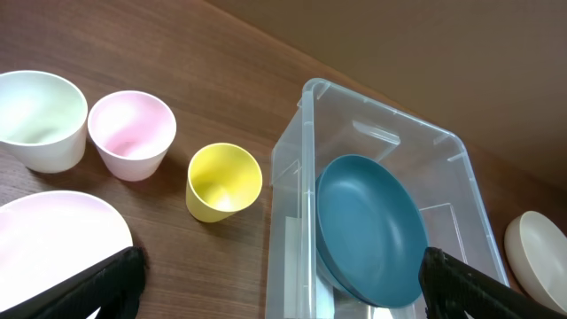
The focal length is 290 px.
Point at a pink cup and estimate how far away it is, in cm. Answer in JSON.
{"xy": [130, 123], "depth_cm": 32.1}
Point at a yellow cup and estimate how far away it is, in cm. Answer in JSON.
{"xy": [225, 173], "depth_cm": 34.9}
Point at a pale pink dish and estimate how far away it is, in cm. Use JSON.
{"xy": [64, 229], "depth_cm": 27.6}
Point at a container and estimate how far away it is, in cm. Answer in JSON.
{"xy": [343, 124], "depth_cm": 39.6}
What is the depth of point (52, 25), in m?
0.372
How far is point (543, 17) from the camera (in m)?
0.459
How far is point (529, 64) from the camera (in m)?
0.528
